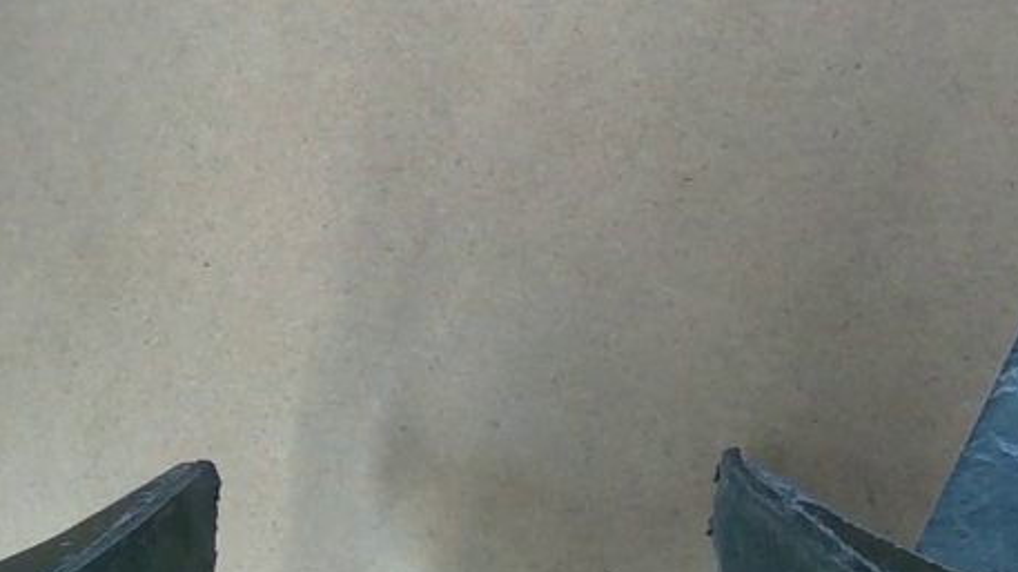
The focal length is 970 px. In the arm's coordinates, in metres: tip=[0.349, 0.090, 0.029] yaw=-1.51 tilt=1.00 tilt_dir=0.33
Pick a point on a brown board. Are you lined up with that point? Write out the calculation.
Brown board: pixel (442, 179)
Spot straight below the gripper: (511, 475)
Gap right in the picture ≈ -0.013 m
Gap up in the picture ≈ 0.054 m
Picture right, in the arm's axes = (cos(yaw), sin(yaw)) = (cos(-1.51), sin(-1.51)) = (0.061, -0.998)
Picture up, in the arm's axes = (-sin(yaw), cos(yaw)) = (0.998, 0.061)
Move = gap right · picture right + gap up · picture up = -0.013 · (0.061, -0.998) + 0.054 · (0.998, 0.061) = (0.053, 0.016) m
Goal = tip + move = (0.349, 0.090) + (0.053, 0.016) = (0.402, 0.106) m
Length of the move = √(0.053² + 0.016²) = 0.055 m
Lined up (within 0.02 m)? 0.055 ≥ 0.02, so no
